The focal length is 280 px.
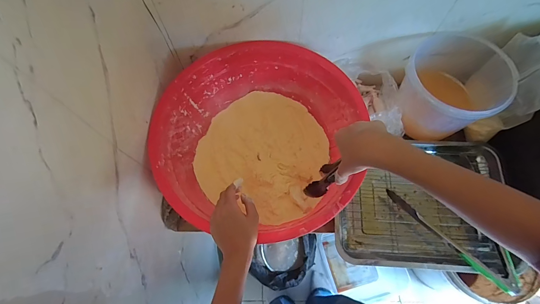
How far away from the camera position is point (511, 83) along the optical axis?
0.582 metres

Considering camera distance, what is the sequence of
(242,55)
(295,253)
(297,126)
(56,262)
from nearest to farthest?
1. (56,262)
2. (242,55)
3. (297,126)
4. (295,253)

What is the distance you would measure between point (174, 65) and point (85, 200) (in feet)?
1.348

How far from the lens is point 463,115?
1.789 feet

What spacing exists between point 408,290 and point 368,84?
0.964 m

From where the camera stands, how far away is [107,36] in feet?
1.432

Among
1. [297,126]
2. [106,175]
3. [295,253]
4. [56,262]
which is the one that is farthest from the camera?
[295,253]

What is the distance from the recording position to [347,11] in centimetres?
57.6

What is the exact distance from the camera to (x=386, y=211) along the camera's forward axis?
64.9 centimetres

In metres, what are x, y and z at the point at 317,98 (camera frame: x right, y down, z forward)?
(0.118, -0.132, 0.679)

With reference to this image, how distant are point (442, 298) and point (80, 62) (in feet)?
4.825

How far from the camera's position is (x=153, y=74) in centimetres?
59.0

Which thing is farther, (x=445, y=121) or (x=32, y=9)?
(x=445, y=121)

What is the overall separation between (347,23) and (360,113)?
0.684 ft

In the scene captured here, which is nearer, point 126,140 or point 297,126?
point 126,140

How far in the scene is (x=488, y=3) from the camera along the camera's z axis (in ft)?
1.794

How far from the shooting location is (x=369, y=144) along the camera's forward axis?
334 millimetres

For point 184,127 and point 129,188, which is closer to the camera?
point 129,188

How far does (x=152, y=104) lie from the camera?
1.910 ft

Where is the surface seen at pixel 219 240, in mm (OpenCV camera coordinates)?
(-83, 147, 458)

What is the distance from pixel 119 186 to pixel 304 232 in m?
0.328

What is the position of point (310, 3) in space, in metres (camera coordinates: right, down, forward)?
(0.080, -0.296, 0.550)

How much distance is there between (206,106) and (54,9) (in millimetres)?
378
